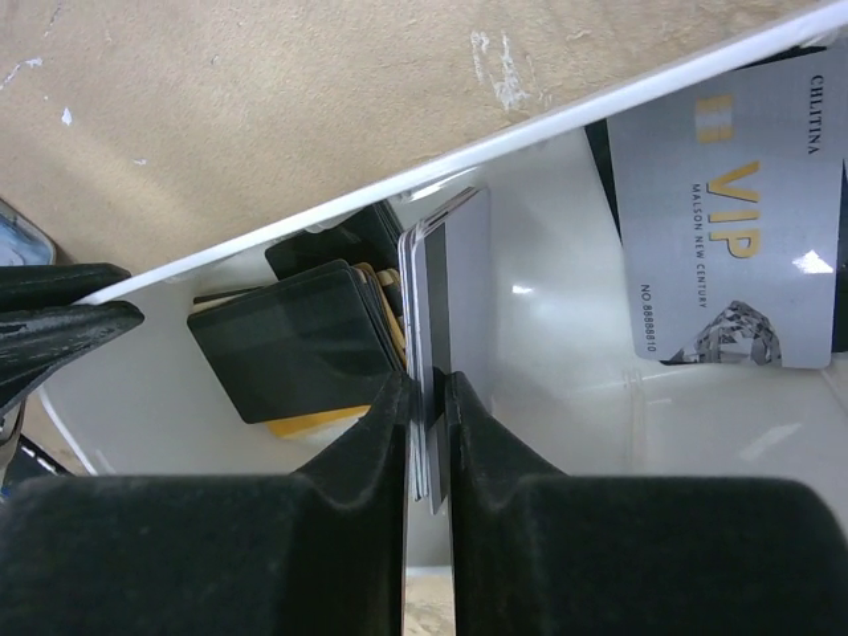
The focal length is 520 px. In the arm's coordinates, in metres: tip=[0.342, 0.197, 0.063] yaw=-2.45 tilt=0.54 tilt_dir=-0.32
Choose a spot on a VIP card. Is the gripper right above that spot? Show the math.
VIP card: pixel (736, 225)
Spot straight below the gripper: (428, 380)
Error right in the image ≈ 0.078 m
Error up in the image ≈ 0.041 m
Image right, in the arm's axes = (cos(yaw), sin(yaw)) = (cos(-2.45), sin(-2.45)) = (-0.770, -0.638)
Image up, in the arm's axes = (-sin(yaw), cos(yaw)) = (0.638, -0.770)
Move = error right · image right + error up · image up = 0.078 · (-0.770, -0.638) + 0.041 · (0.638, -0.770) = (-0.034, -0.081) m
Target = tip + move = (0.342, 0.197) + (-0.034, -0.081) = (0.308, 0.116) m
Length of the move = √((-0.034)² + (-0.081)²) = 0.088 m
Lined up (within 0.02 m)? 0.088 ≥ 0.02, so no
